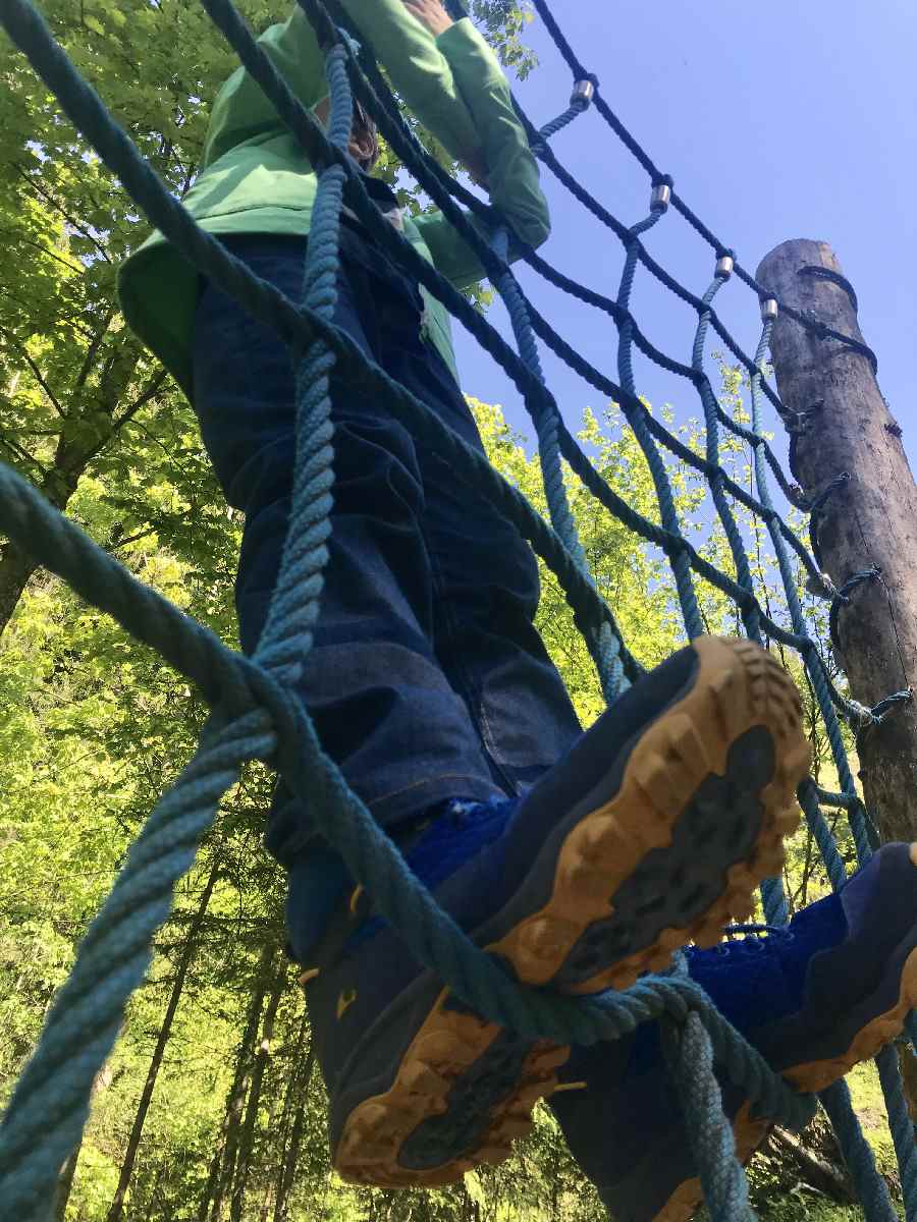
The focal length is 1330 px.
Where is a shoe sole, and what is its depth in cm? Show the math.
Position in the image: (583, 905)
Edges: (378, 1184), (784, 671)
Size in the image = sqrt((784 - 378)**2 + (1184 - 671)**2) = 654 px
Actual size ~ 19.6 cm
Depth = focal length * actual size / size in the image = 1330 * 19.6 / 654 = 39.9 cm
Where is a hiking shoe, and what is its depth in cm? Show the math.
Position in the image: (555, 909)
Edges: (331, 1148), (783, 671)
Size in the image = sqrt((783 - 331)**2 + (1148 - 671)**2) = 657 px
Actual size ~ 19.9 cm
Depth = focal length * actual size / size in the image = 1330 * 19.9 / 657 = 40.3 cm
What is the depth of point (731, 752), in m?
0.384
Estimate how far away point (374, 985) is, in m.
0.445
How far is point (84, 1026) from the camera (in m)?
0.320
